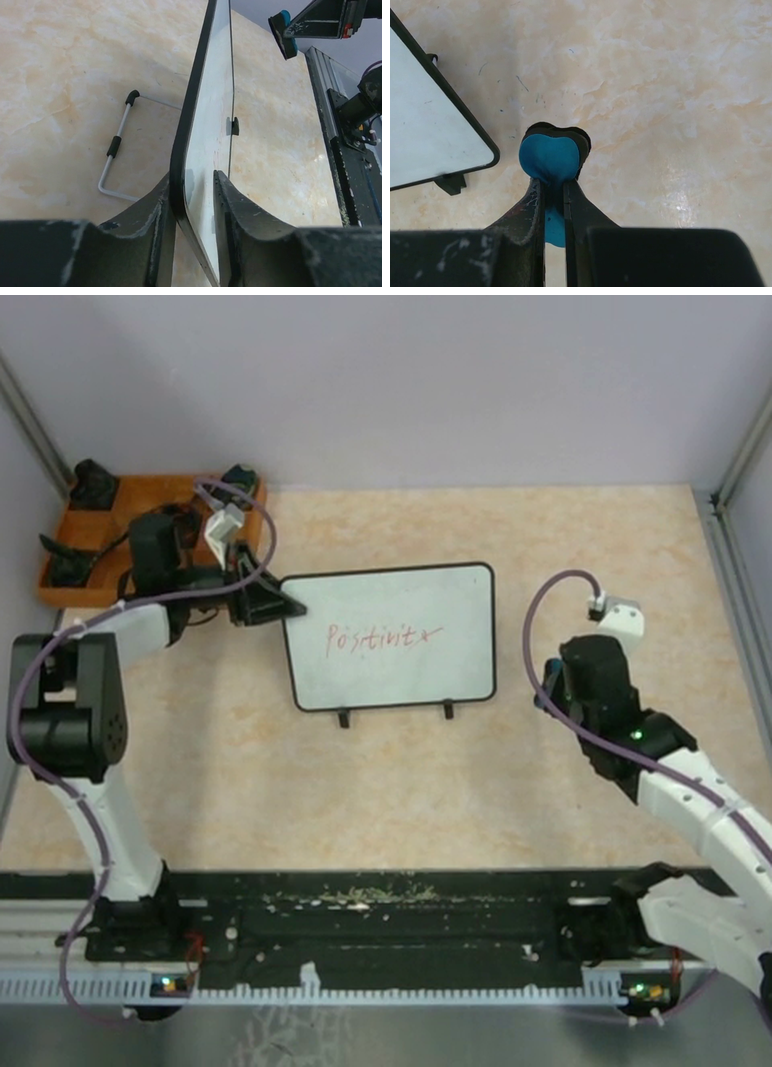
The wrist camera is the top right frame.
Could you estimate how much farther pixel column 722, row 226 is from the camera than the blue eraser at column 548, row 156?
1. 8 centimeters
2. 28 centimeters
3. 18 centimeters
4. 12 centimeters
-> 4
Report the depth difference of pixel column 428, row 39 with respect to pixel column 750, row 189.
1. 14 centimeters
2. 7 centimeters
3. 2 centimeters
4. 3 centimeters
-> 2
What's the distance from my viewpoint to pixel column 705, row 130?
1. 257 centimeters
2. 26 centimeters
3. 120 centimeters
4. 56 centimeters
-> 2
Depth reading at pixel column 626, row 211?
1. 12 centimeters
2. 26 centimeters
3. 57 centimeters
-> 2
